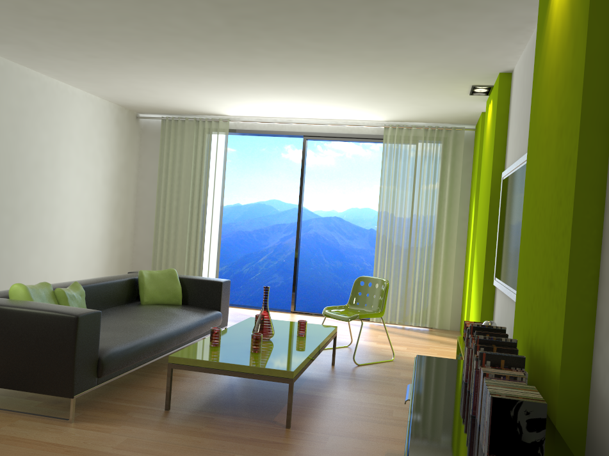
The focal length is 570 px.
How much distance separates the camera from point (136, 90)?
6611 mm

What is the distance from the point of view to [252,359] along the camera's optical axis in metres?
3.63

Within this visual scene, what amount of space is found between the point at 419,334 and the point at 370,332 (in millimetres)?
625

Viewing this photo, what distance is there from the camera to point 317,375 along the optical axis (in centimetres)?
464

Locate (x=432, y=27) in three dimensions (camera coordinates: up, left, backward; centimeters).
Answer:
(137, -88, -388)

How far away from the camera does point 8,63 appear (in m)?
5.65

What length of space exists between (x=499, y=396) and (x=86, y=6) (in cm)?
373

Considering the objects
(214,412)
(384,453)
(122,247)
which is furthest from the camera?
(122,247)

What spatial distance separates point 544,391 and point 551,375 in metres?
0.13

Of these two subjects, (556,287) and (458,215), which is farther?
(458,215)

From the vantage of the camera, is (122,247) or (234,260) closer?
(122,247)

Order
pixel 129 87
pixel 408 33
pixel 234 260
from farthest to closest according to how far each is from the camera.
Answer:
1. pixel 234 260
2. pixel 129 87
3. pixel 408 33

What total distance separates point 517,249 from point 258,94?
3711 millimetres

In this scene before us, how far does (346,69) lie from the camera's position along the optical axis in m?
5.07

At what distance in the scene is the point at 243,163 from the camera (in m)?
13.8

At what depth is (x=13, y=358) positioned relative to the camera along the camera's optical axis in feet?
10.8

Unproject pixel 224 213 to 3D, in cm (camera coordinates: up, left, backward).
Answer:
(35, 191, -1361)

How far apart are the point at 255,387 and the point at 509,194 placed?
2.35 meters

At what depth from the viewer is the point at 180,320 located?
4.72 meters

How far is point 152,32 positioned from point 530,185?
10.2ft

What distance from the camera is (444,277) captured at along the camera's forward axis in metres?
7.18

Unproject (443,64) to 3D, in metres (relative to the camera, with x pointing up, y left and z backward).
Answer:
(1.36, -1.15, -4.69)

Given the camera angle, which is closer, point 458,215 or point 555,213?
point 555,213
